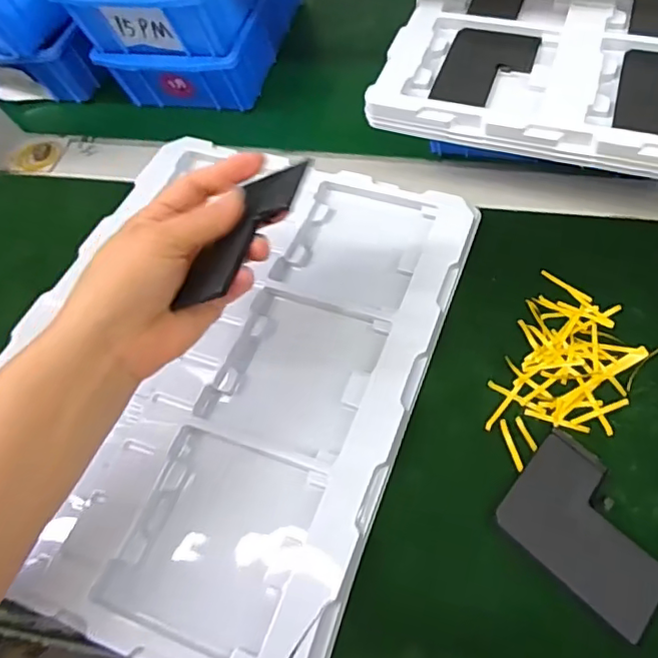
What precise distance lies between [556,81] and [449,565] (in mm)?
310

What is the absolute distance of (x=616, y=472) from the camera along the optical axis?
31.6 cm

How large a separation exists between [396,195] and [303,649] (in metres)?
0.286

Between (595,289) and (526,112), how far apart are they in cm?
13.2

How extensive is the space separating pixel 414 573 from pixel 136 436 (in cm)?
18.5

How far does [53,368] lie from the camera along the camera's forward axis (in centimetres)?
29.6

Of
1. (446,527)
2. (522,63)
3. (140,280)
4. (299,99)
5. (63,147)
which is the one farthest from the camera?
(299,99)

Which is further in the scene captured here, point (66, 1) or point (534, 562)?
point (66, 1)

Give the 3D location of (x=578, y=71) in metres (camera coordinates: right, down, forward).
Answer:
(0.175, -0.180, 0.345)

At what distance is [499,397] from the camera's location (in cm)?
35.3

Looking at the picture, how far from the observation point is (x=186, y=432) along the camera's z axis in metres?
0.388

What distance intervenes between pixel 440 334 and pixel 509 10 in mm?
268

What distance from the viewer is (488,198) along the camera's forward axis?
0.416 metres

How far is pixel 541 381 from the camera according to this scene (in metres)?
0.350

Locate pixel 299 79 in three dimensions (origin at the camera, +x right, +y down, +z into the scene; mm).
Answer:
(-31, -289, 625)

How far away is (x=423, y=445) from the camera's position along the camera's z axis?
0.356 m

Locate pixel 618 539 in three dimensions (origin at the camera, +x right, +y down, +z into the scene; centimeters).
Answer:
(15.7, 11.0, 30.1)

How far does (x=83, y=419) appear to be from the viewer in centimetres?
31.5

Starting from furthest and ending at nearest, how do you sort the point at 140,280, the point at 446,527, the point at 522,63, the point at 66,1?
the point at 66,1, the point at 522,63, the point at 446,527, the point at 140,280

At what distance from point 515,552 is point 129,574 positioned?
211 mm

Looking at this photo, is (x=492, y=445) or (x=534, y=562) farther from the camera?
(x=492, y=445)

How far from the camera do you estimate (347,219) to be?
434 millimetres

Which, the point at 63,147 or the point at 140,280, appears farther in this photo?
the point at 63,147
